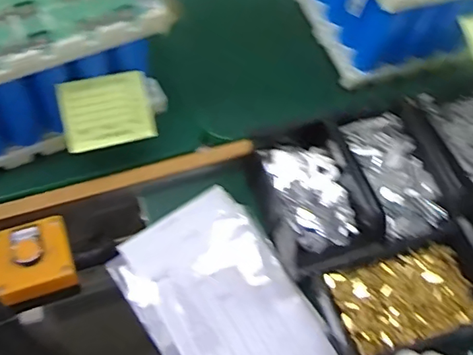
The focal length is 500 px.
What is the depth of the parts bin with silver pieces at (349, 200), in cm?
59.3
